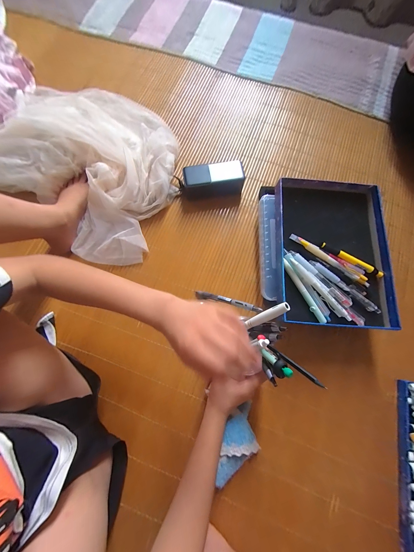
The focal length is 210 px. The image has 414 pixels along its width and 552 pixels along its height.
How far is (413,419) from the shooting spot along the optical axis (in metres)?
0.348

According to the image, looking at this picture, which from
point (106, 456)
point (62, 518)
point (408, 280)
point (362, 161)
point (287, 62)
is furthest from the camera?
point (287, 62)

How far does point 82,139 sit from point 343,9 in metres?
1.295

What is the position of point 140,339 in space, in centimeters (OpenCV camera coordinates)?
(-12.7, 12.2, 39.3)

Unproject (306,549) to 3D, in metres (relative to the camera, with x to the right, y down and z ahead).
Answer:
(0.151, 0.415, 0.313)

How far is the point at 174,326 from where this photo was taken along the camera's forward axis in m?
0.217

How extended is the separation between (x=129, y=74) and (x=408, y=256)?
2.902ft

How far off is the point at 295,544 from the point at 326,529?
5.3cm

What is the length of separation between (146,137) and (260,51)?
477 mm

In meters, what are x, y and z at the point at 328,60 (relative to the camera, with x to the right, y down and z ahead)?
(0.341, -0.603, 0.575)

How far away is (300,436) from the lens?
1.155 ft

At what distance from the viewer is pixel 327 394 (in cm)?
36.6

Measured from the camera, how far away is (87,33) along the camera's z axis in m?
0.668

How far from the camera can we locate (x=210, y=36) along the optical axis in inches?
22.94

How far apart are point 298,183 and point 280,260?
0.532 ft

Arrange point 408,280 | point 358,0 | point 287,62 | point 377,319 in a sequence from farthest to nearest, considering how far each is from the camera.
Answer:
point 358,0
point 287,62
point 408,280
point 377,319

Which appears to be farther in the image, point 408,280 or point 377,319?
point 408,280

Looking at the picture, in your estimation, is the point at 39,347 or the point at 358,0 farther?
the point at 358,0

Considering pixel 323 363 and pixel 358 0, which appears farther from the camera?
pixel 358 0

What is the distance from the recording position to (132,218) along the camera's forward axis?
0.424 metres

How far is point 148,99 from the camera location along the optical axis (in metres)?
0.641

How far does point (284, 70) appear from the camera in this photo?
561 mm

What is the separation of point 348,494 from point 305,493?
7.1 cm
